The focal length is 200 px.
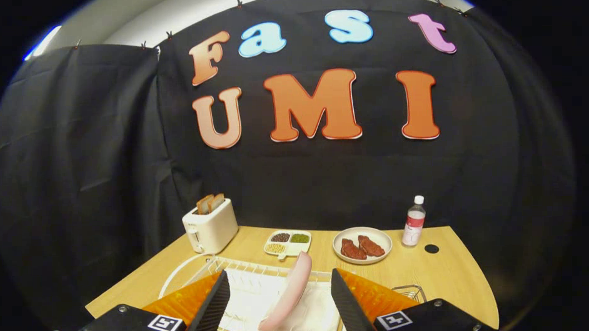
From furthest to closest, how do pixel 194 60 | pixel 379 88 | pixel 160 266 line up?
pixel 194 60
pixel 379 88
pixel 160 266

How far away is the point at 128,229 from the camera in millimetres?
718

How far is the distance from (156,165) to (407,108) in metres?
1.194

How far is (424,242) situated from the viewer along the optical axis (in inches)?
21.31

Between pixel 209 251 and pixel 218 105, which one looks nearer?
pixel 209 251

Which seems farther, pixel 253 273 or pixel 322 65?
pixel 322 65

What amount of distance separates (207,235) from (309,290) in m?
0.369

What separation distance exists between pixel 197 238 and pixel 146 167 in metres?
0.607

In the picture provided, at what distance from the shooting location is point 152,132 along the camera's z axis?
899 millimetres

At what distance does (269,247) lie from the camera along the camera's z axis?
2.054 feet

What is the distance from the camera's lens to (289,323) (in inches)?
11.62

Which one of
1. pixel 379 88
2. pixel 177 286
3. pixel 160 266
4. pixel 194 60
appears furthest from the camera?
pixel 194 60

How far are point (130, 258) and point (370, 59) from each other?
150.1 cm

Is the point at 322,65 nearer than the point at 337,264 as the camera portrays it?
No

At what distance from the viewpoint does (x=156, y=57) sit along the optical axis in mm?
882

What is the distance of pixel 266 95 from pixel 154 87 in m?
0.723

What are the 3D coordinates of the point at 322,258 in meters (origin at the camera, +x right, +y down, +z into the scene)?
(0.091, 0.316, 0.553)

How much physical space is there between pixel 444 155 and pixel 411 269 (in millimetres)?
485

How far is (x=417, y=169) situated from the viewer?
0.669 metres

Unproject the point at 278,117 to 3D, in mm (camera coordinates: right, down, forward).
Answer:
(-60, -221, 788)

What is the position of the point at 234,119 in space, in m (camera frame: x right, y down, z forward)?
(-0.253, -0.234, 0.844)

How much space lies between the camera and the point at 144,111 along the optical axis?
85.9 centimetres

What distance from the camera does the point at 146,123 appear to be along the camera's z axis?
870 mm
